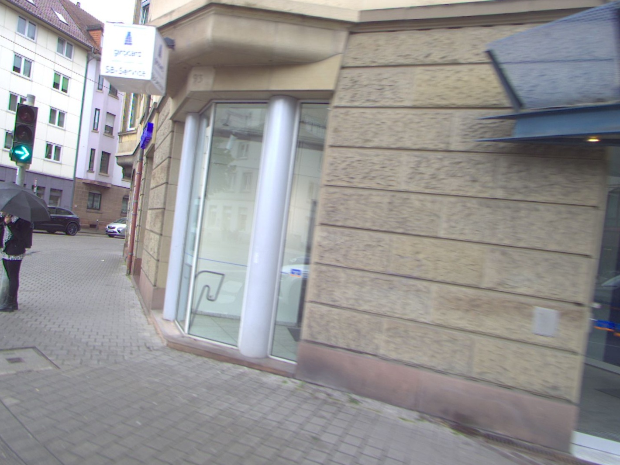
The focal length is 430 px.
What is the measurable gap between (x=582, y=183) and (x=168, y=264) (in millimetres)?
5261

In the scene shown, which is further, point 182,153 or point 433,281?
point 182,153

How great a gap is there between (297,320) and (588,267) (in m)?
4.23

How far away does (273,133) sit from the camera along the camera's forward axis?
4729mm

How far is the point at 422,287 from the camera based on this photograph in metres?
4.09

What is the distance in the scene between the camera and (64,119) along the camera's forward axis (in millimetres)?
32594

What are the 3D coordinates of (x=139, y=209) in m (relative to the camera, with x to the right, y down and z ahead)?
(-4.32, -0.57, 10.60)

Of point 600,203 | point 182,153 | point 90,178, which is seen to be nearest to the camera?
point 600,203

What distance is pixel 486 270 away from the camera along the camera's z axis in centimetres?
393

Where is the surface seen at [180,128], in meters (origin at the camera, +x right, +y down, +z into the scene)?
(-2.00, -1.54, 6.48)

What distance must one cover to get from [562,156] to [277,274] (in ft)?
9.35

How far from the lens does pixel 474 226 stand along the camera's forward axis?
3.97 metres

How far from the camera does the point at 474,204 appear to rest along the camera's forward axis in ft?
13.0

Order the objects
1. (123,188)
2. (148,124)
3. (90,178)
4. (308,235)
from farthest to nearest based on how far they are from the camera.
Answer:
(123,188) → (90,178) → (148,124) → (308,235)

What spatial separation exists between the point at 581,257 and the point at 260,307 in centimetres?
299

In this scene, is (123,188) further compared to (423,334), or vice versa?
(123,188)

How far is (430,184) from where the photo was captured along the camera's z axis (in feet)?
13.5

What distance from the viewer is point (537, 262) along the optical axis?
3.80 metres

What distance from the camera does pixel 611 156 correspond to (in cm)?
372

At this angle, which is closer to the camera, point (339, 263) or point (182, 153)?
point (339, 263)

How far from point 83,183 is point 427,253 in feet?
121

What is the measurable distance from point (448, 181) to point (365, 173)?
2.49 ft

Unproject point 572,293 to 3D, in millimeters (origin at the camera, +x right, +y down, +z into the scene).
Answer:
(2139, 485, 3727)
